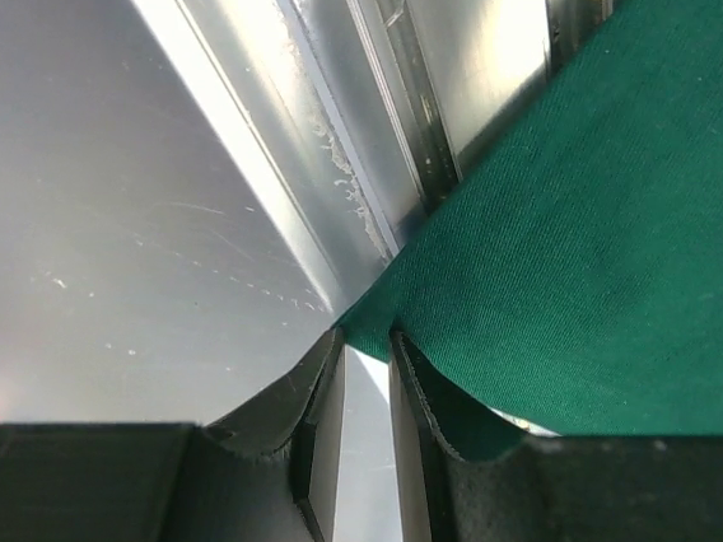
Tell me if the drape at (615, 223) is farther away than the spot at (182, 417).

nope

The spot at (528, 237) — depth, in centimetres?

~11.0 cm

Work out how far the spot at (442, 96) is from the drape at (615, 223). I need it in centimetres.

~4.5 cm

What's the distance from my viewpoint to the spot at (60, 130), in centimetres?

~11.9 cm

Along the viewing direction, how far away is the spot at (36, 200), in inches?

~5.5 in

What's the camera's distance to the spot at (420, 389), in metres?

~0.096 m

